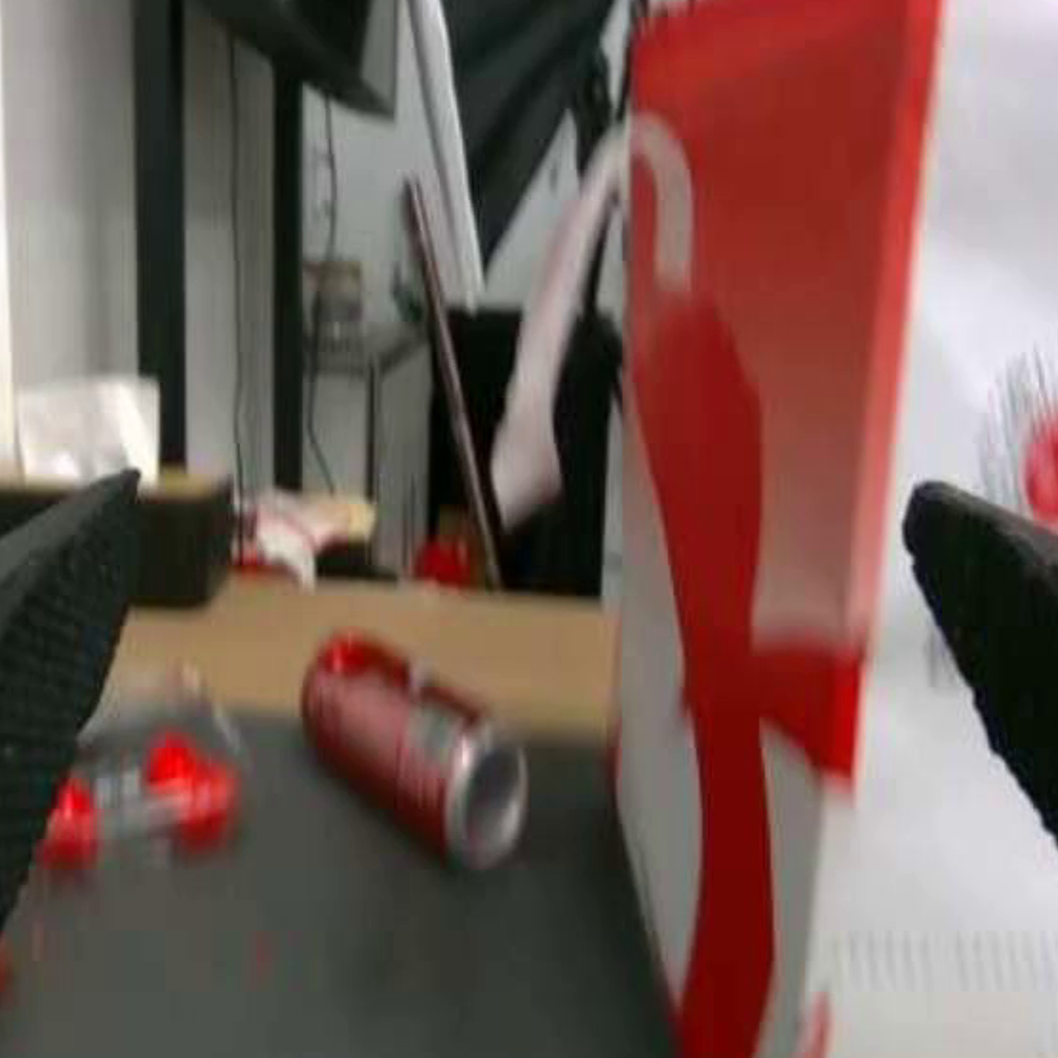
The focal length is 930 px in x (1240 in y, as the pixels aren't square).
Prompt: Compute the norm of the vector from the red drink can to the takeout bag. Reply in plain English.
Response: About 26.8 cm.

Prompt: Give an estimate of the overall length of the red drink can. Reply in plain English.
Response: About 14.6 cm, I think.

